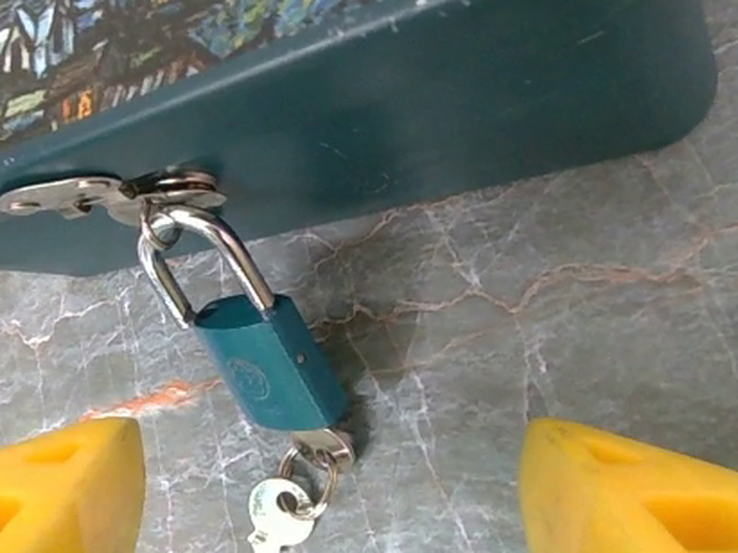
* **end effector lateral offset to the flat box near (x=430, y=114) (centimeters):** 1.2 right
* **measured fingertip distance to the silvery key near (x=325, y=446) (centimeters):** 5.0
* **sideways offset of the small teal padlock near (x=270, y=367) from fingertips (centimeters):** 1.1 left
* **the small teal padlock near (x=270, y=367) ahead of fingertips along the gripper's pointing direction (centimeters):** 3.1
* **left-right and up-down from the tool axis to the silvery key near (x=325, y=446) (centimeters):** 0.1 left, 3.5 down
